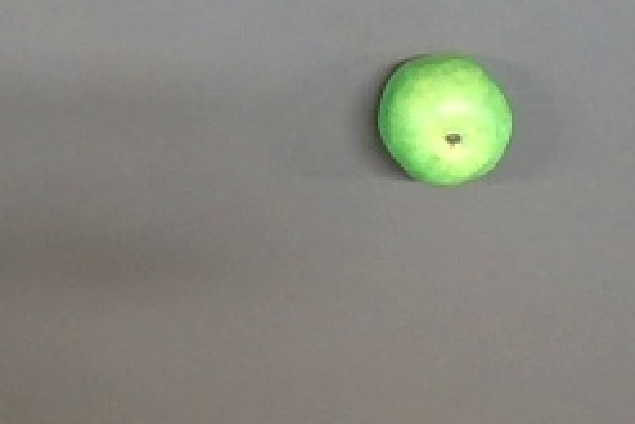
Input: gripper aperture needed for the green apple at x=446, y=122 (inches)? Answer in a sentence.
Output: The span of the green apple at x=446, y=122 from edge to edge is 3.1in.
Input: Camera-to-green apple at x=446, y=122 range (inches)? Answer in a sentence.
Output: Measured from the camera, the green apple at x=446, y=122 is 22.7in away.
